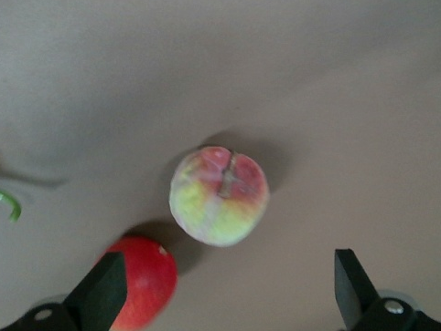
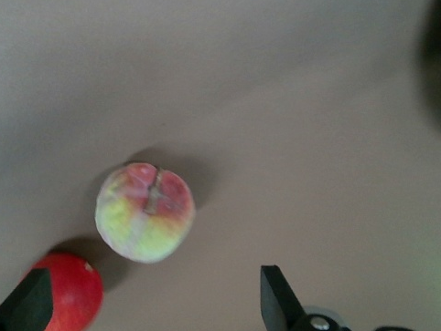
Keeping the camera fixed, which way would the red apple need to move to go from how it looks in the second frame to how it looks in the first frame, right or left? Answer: right
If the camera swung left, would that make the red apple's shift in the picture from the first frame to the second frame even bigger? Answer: no
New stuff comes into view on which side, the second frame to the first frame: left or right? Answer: left
